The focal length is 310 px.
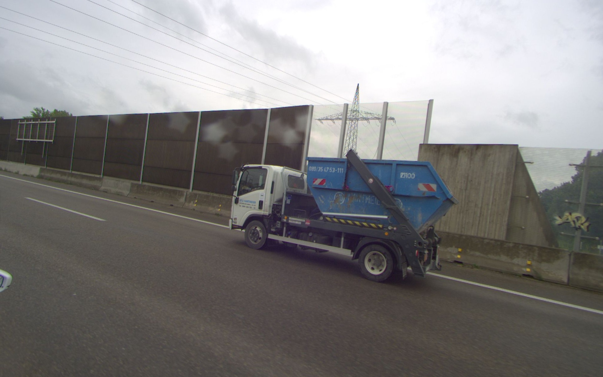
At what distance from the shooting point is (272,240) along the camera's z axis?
7.96 m

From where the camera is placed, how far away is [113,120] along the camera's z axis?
26.8 metres

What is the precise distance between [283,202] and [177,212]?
870 centimetres

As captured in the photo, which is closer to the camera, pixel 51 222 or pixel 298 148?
pixel 51 222

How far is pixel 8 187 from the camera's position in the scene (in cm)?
1516

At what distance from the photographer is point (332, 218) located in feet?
27.3

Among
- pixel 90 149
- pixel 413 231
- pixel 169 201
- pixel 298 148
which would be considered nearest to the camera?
pixel 413 231

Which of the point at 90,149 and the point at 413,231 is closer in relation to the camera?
the point at 413,231

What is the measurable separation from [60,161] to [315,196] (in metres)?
35.0

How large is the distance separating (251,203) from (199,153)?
46.2 ft

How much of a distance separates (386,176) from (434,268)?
6.62 feet

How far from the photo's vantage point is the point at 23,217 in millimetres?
7976

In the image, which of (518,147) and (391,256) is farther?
(518,147)

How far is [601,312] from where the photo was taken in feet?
21.5

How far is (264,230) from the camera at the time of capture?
8383 millimetres

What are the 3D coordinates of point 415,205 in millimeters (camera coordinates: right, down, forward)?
(2211, 167, 6107)

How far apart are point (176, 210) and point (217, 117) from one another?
7.32 metres

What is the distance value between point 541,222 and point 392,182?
8.04 metres

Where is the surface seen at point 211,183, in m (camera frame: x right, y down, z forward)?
(-5.96, -0.81, 20.23)

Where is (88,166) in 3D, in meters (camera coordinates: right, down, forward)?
(-19.97, -2.71, 28.83)

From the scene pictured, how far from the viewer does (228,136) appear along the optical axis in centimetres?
1966

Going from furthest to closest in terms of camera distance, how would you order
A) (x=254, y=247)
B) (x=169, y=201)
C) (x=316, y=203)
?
(x=169, y=201) > (x=254, y=247) > (x=316, y=203)

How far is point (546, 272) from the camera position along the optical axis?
31.8 ft
